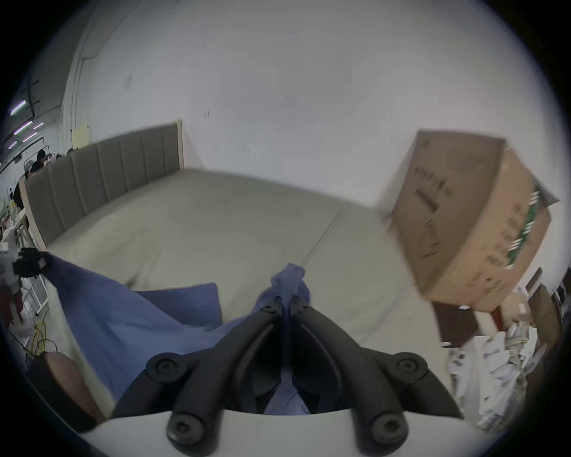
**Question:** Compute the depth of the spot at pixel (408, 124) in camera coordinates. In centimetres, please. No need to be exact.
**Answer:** 60 centimetres.

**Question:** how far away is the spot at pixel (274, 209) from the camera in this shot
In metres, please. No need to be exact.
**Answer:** 0.69 metres.

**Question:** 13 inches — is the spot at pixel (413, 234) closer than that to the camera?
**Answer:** No.

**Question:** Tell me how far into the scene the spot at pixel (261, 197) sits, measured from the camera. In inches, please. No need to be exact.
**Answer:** 31 inches.

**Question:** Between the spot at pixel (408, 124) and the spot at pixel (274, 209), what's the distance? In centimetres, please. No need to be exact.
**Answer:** 81 centimetres.

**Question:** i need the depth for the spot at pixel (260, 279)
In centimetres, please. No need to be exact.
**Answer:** 39 centimetres.

